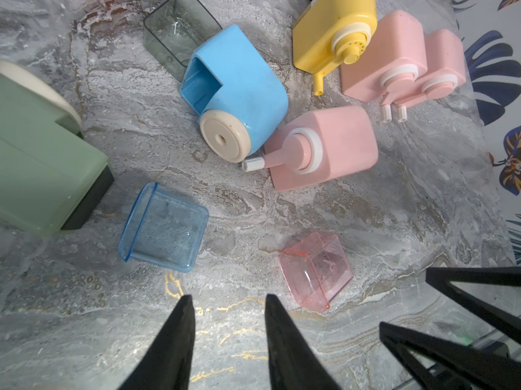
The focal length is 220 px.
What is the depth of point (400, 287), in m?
0.283
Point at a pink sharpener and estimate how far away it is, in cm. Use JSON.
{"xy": [328, 148], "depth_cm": 16.2}
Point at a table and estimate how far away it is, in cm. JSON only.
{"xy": [396, 220], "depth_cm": 30.3}
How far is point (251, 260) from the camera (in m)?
0.207
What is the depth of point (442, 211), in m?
0.352
